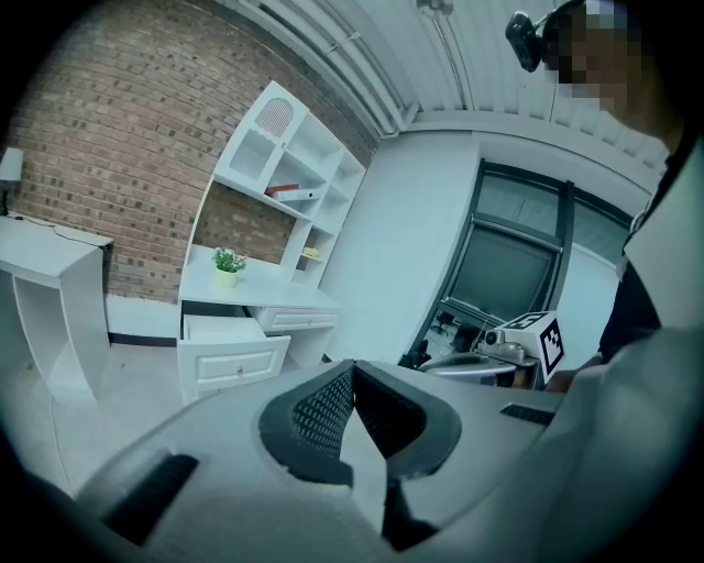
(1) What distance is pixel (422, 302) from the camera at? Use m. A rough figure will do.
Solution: 1.2 m
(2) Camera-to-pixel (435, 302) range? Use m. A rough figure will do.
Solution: 1.3 m
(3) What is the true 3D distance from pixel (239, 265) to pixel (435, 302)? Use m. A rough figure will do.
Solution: 1.4 m
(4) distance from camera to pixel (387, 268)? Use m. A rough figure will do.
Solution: 1.4 m
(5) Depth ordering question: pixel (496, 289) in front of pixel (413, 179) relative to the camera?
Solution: Yes
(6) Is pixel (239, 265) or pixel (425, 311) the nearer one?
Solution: Pixel (239, 265)
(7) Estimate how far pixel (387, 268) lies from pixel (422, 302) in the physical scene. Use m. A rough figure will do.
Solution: 0.4 m
